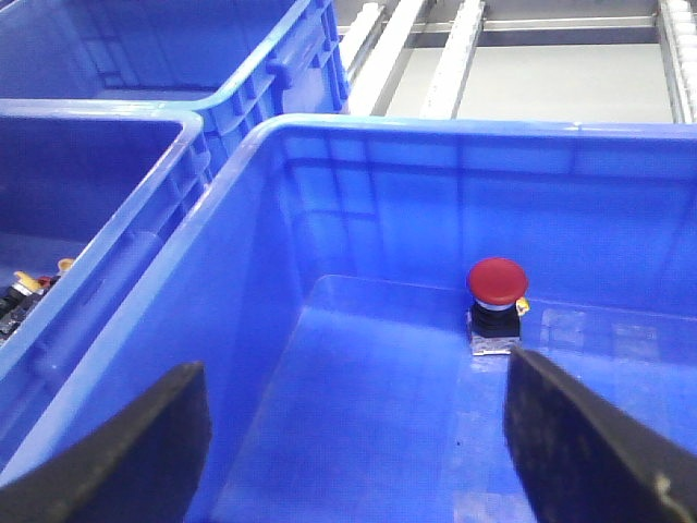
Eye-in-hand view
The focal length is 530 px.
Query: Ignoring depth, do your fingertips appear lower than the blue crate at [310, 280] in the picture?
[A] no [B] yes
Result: B
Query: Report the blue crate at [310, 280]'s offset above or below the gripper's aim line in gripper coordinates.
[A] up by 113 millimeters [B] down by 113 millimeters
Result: B
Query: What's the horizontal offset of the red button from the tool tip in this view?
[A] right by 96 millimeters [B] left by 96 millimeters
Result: A
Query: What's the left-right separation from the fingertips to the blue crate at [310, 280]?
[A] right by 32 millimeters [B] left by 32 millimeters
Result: B
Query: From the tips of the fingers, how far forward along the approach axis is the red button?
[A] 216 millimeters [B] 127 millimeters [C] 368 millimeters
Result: A
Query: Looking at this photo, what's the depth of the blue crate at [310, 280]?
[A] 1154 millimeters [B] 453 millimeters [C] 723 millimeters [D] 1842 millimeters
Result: B
